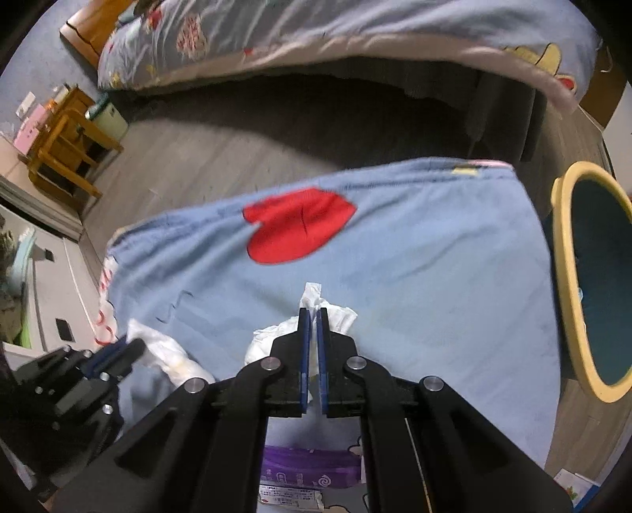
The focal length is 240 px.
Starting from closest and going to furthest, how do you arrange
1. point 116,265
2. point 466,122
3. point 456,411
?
point 456,411, point 116,265, point 466,122

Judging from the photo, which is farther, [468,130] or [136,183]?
[136,183]

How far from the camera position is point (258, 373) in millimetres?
72

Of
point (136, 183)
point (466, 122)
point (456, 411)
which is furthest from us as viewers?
point (136, 183)

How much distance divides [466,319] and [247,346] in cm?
17.0

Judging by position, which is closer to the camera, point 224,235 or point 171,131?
point 224,235

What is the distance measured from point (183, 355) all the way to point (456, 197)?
10.14 inches

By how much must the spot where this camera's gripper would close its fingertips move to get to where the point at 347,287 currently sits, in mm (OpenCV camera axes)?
(25, -16, 48)

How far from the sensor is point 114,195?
72.5 centimetres

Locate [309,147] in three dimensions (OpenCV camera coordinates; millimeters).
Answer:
(-8, -260, 528)

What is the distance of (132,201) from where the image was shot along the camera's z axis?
2.173 ft

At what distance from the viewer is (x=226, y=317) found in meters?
0.191

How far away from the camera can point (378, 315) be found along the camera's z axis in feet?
0.542

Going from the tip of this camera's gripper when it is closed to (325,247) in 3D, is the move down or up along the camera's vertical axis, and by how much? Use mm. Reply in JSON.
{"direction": "up", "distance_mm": 45}

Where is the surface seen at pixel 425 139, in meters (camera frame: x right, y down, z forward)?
(0.257, -0.272, 0.466)

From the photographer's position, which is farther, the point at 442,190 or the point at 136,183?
the point at 136,183

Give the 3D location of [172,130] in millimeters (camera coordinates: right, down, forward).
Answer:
(-549, -503, 736)

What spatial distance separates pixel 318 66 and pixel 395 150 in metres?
0.248

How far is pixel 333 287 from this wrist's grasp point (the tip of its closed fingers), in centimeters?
5.4

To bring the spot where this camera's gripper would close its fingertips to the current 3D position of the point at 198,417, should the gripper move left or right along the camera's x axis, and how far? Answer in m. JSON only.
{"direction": "left", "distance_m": 0.033}

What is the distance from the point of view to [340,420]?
149 mm

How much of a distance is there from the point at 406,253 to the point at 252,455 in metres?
0.164

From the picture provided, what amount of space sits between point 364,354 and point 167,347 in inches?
6.12

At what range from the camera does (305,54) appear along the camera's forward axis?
12.12 inches

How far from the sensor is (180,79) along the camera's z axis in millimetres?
559

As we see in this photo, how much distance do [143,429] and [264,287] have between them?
151 mm

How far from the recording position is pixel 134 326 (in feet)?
0.512
